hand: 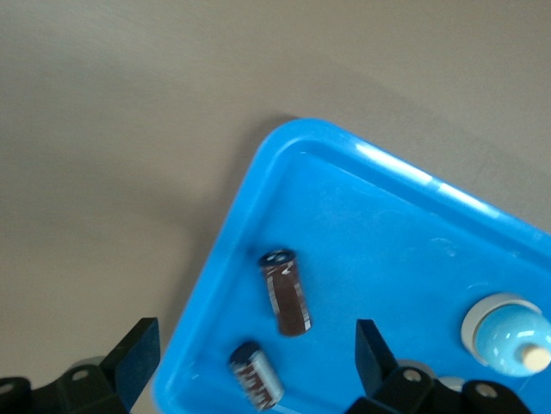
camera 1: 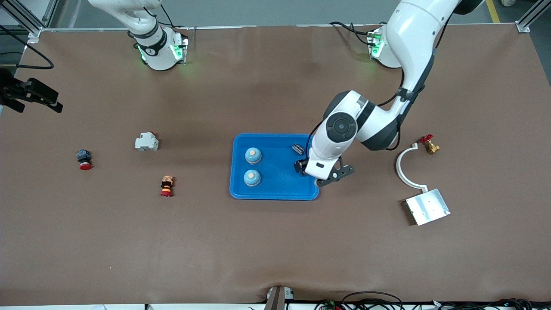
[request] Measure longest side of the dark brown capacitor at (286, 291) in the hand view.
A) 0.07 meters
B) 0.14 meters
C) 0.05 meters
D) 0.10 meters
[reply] A
